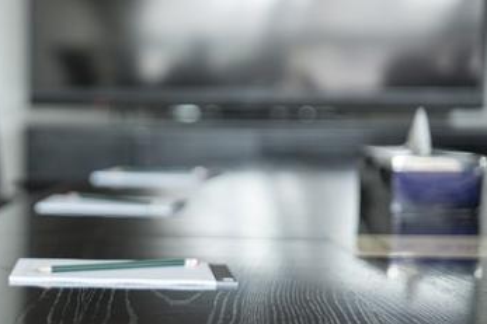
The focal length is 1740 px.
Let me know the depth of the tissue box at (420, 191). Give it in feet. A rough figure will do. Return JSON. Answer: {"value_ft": 7}
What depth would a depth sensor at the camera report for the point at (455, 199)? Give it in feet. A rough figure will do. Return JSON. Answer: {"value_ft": 7}
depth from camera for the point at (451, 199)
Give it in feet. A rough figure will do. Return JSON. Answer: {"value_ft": 7}
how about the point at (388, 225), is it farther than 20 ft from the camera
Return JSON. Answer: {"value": false}
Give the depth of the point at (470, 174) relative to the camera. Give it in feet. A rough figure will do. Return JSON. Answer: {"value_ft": 6}
